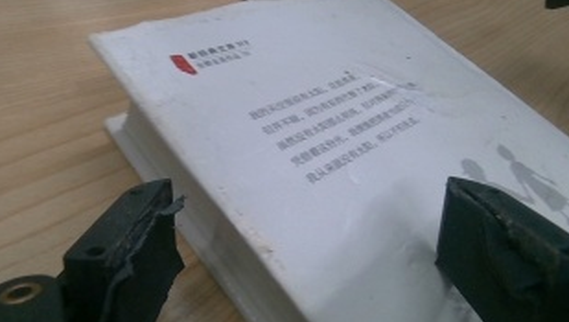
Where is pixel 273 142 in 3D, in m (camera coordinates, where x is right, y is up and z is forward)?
(-0.003, 0.005, 0.103)

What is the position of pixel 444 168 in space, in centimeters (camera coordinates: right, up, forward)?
(5.2, -0.3, 13.2)

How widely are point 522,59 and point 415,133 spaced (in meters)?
0.223

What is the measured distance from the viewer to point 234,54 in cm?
12.7

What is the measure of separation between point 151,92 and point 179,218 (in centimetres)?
4.0

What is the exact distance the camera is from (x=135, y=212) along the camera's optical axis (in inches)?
3.01

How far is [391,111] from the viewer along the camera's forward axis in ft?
0.470

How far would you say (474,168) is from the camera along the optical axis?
0.139 metres

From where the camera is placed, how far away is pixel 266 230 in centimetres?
8.8

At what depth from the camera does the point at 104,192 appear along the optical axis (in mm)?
135

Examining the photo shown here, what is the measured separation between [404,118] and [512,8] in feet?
1.000

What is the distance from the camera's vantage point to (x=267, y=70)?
0.128m

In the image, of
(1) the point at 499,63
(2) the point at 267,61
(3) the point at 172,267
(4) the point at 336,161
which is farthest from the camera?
(1) the point at 499,63

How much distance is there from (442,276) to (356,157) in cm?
3.9

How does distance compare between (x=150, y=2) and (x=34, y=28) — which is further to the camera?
(x=150, y=2)

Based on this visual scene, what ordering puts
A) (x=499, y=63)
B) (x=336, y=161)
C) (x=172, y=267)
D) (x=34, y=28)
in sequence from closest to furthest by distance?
1. (x=172, y=267)
2. (x=336, y=161)
3. (x=34, y=28)
4. (x=499, y=63)

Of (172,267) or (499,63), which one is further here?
(499,63)

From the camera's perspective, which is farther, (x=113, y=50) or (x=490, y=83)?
(x=490, y=83)

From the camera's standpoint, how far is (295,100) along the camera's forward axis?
12.3 centimetres

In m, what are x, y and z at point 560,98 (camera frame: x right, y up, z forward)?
(0.190, 0.043, 0.286)

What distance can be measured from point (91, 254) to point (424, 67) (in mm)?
156

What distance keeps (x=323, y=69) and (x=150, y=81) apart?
0.062 m

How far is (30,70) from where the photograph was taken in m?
0.158
